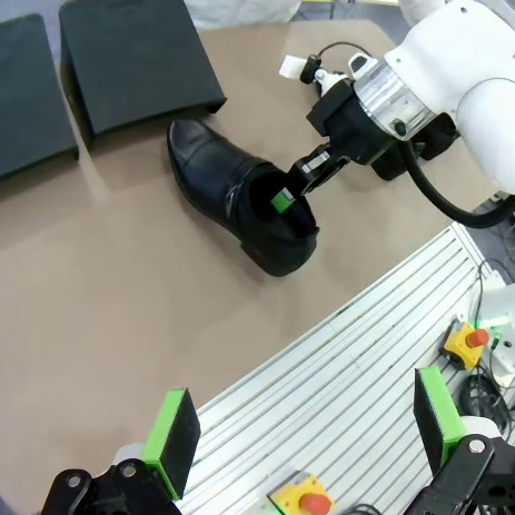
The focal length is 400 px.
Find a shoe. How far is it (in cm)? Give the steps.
Position in the image: (228, 184)
Opposite edges: (213, 220), (266, 161)
Apparent span = √((266 − 213)² + (220 − 161)²) = 79 px
Actual span ≈ 10.2 cm
Distance = focal length × actual span / apparent span = 400 × 10.2 / 79 = 51.6 cm
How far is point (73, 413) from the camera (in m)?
0.406
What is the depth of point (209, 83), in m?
0.567
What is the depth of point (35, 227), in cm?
45.3
